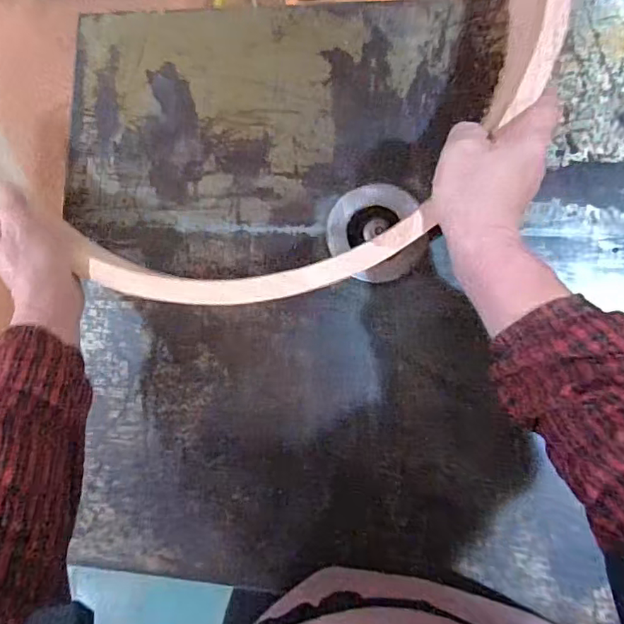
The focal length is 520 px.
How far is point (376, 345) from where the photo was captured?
1.655 feet

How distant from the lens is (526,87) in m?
0.412

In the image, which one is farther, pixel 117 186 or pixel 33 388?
pixel 117 186

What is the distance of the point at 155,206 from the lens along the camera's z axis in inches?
19.91

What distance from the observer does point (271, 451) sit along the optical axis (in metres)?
0.513

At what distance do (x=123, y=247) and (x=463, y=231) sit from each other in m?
0.321

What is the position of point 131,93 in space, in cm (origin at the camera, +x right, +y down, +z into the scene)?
(-19.2, -23.1, 50.6)

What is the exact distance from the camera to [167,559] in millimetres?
522

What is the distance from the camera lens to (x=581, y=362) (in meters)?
0.334

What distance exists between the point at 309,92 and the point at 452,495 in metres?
0.397

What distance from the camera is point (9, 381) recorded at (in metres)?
0.351

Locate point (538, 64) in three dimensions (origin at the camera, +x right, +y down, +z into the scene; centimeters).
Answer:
(17.4, -19.5, 41.1)

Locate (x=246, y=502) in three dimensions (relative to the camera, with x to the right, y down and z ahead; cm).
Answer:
(-6.5, 17.5, 51.4)

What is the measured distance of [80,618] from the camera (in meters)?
0.285

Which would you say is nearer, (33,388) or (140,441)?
(33,388)

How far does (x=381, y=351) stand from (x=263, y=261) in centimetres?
13.9

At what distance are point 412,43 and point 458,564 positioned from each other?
48.0 cm

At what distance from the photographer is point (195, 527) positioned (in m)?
0.519

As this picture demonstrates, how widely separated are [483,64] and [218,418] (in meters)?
0.422

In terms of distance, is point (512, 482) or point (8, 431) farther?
point (512, 482)

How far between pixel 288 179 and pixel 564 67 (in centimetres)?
27.4
